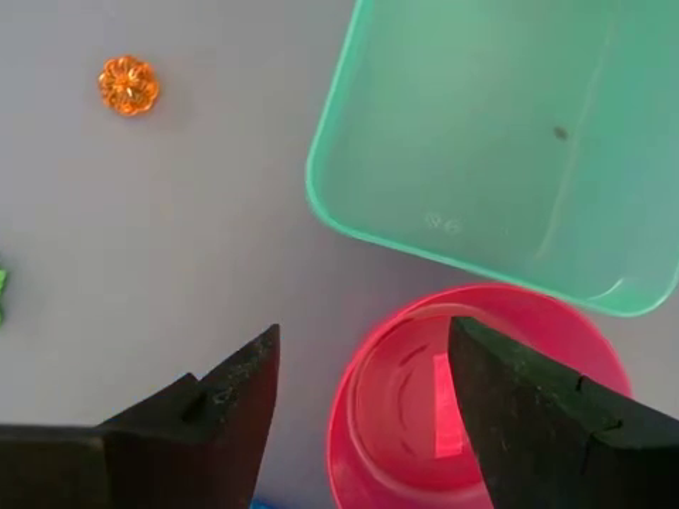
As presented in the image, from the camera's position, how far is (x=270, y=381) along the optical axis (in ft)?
0.303

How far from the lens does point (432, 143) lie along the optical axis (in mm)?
212

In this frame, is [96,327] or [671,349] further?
[671,349]

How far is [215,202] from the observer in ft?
0.653

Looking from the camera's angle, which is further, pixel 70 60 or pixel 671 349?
pixel 671 349

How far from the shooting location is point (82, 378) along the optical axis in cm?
19.3

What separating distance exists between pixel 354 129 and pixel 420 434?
142 mm

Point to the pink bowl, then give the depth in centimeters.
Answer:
(403,403), 21.0 centimeters

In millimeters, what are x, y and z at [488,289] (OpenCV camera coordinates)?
(54, 13, 169)

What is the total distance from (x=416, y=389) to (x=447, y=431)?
2.5 cm

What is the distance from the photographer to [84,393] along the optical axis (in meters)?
0.194

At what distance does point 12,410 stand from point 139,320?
0.224 feet

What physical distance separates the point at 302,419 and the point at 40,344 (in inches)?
4.73

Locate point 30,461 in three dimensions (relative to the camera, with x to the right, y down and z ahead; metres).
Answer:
(-0.024, 0.016, 0.034)

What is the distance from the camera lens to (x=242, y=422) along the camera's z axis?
0.073 meters

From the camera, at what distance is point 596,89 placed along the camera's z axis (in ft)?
0.725

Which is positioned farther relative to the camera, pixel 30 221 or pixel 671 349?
pixel 671 349

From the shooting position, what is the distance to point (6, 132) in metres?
0.185
